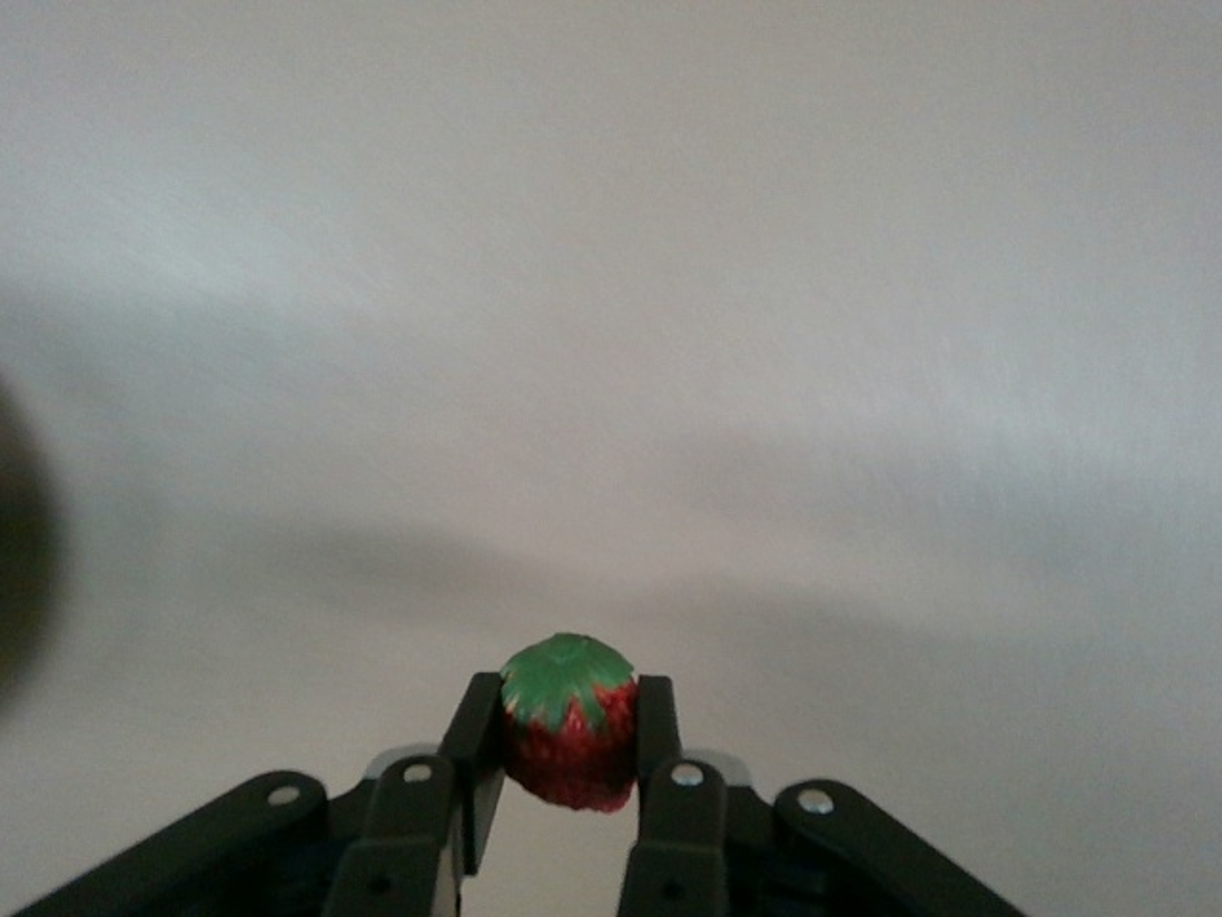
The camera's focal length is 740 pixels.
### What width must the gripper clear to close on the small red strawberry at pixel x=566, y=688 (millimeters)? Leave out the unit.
25

